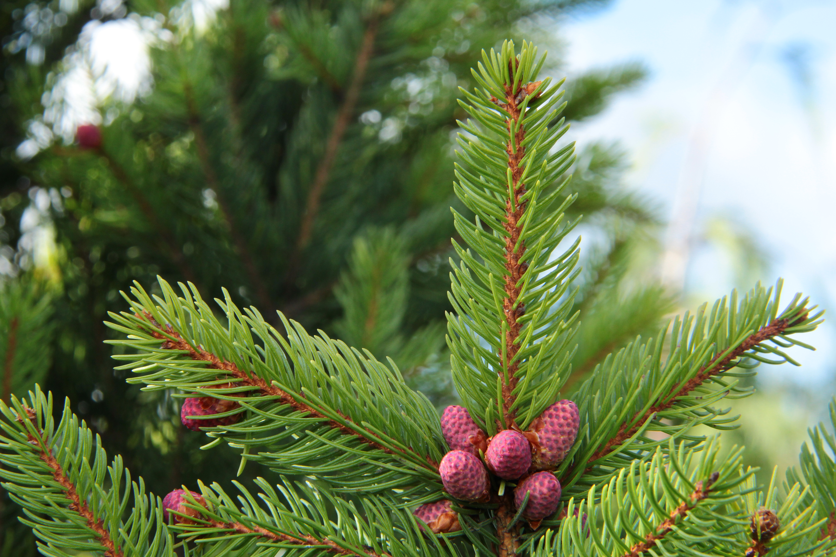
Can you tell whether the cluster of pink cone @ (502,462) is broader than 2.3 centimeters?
Yes.
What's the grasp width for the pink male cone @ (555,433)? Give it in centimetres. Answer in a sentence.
The width across the pink male cone @ (555,433) works out to 1.3 centimeters.
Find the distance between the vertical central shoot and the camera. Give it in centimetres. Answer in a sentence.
The camera is separated from the vertical central shoot by 22.6 centimeters.
